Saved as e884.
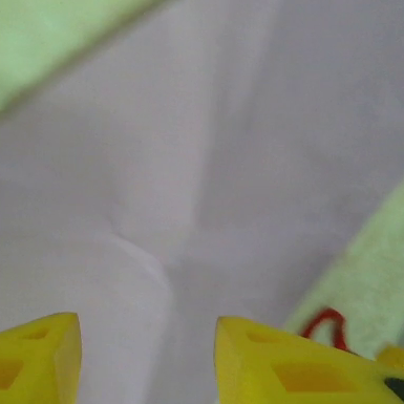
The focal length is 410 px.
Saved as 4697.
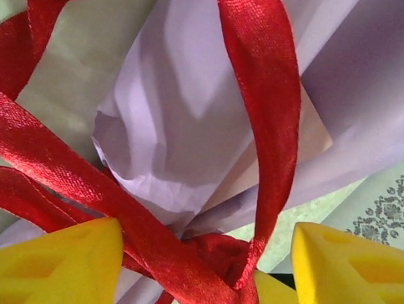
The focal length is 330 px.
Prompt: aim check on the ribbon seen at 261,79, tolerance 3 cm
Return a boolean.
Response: false

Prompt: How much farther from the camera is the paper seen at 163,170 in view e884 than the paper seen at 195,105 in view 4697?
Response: 8.5 cm

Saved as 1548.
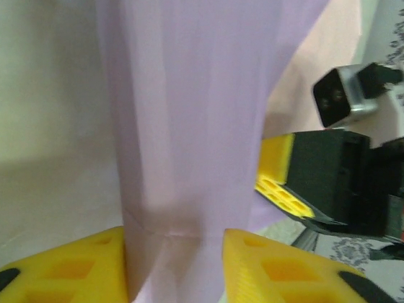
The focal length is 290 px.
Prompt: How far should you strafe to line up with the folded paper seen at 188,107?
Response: 0.5 cm right

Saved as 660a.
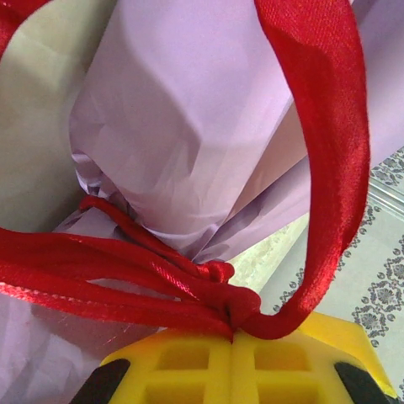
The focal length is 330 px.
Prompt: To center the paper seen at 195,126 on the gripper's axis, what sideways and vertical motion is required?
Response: 0.9 cm left, then 5.5 cm up

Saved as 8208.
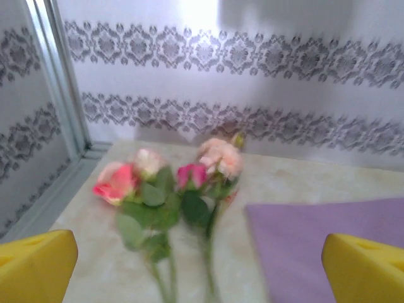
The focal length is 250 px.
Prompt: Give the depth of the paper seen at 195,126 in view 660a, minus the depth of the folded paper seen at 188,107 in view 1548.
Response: -6.5 cm

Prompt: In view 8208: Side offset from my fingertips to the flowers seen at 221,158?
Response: 3.6 cm right

